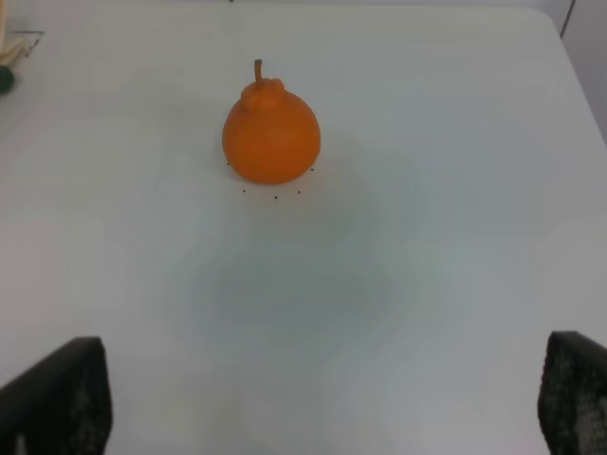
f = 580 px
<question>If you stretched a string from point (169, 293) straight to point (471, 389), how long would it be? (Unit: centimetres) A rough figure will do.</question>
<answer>22 cm</answer>
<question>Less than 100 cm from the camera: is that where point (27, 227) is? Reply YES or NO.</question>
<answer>YES</answer>
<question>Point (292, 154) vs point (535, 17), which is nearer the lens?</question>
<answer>Point (292, 154)</answer>
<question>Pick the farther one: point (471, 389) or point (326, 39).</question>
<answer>Point (326, 39)</answer>
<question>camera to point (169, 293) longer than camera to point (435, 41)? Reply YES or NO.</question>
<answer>NO</answer>
